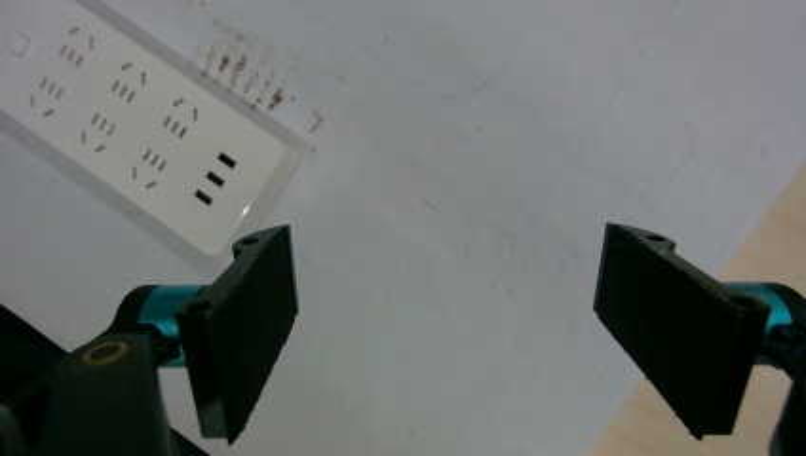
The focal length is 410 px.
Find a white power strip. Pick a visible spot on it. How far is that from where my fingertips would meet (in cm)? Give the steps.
Where the fingertips would meet: at (435, 251), depth ≈ 11.2 cm
White power strip: at (134, 124), depth ≈ 26.2 cm
Ahead = object depth - fingertip depth = 26.2 - 11.2 = 15.0 cm
Right of the fingertips ≈ -18.0 cm
Down from the fingertips ≈ -7.2 cm
Distance = sqrt(ahead^2 + right^2 + down^2) = sqrt(15.0^2 + (-18.0)^2 + (-7.2)^2) = 24.5 cm
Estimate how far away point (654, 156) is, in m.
0.268
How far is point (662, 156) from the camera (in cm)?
26.8
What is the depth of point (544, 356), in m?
0.275
